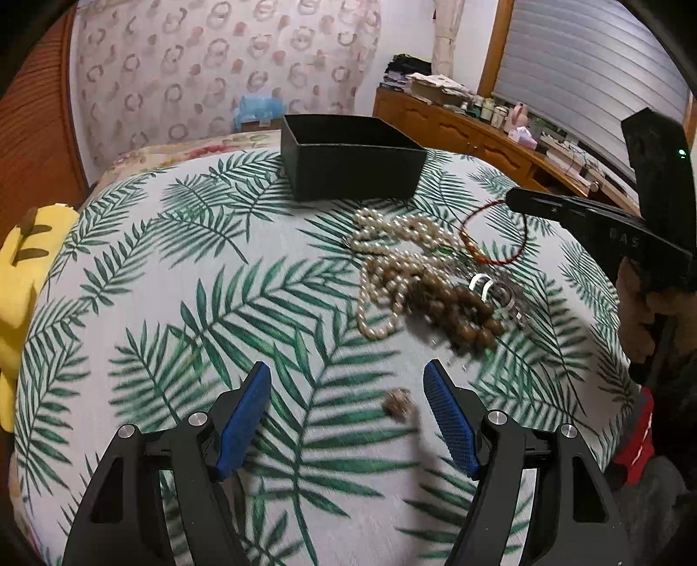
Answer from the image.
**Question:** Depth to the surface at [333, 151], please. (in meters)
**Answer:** 0.202 m

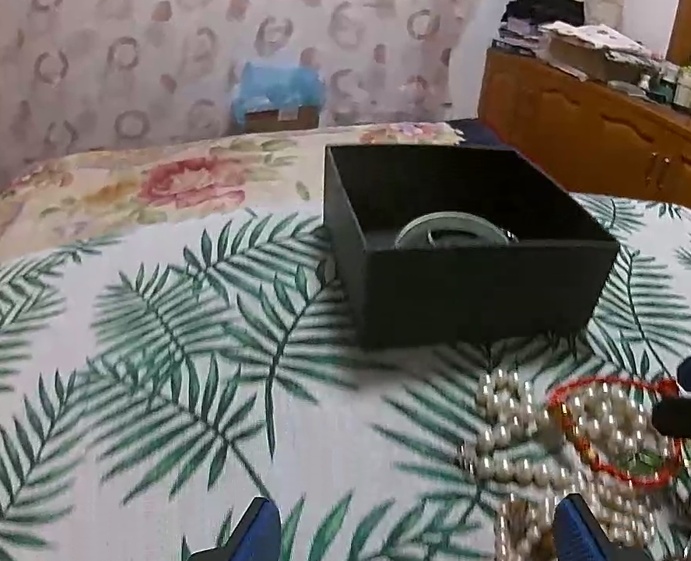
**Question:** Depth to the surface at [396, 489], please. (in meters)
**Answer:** 0.163 m

